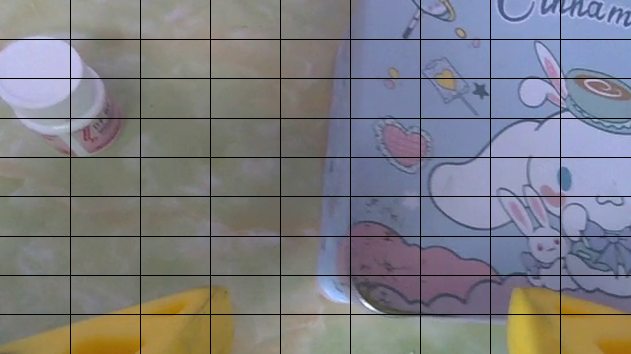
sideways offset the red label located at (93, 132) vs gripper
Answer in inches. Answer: Left 4.1 inches
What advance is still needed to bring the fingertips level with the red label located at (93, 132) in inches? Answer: 3.2 inches
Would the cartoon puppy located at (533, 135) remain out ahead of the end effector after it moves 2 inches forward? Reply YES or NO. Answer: YES
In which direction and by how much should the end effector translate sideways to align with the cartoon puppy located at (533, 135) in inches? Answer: Right 2.1 inches
